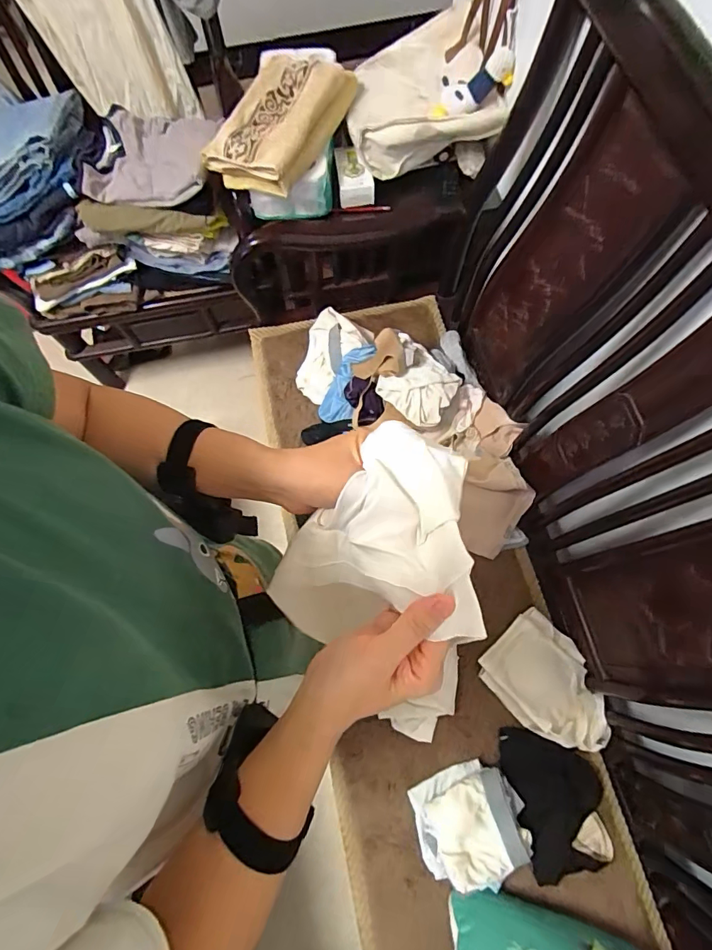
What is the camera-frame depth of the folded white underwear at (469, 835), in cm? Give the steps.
Edge pixels: (463, 762), (496, 893)
Actual size parallel to the image plane ≈ 23.4 cm
Apparent size = √((496 - 463)² + (893 - 762)²) = 135 px
Focal length ≈ 450 px
Distance from the camera = focal length · actual size / apparent size = 450 · 23.4 / 135 = 78.0 cm
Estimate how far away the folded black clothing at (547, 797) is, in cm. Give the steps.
Edge pixels: (506, 726), (557, 885)
Actual size parallel to the image plane ≈ 29.4 cm
Apparent size = √((557 - 506)² + (885 - 726)²) = 167 px
Distance from the camera = focal length · actual size / apparent size = 450 · 29.4 / 167 = 79.2 cm
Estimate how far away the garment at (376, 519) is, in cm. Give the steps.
Edge pixels: (382, 424), (483, 639)
Actual size parallel to the image plane ≈ 18.5 cm
Apparent size = √((483 - 382)² + (639 - 424)²) = 238 px
Distance from the camera = focal length · actual size / apparent size = 450 · 18.5 / 238 = 35.0 cm
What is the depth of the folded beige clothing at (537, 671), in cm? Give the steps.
Edge pixels: (499, 637), (607, 744)
Actual size parallel to the image plane ≈ 29.0 cm
Apparent size = √((607 - 499)² + (744 - 637)²) = 152 px
Distance from the camera = focal length · actual size / apparent size = 450 · 29.0 / 152 = 85.9 cm
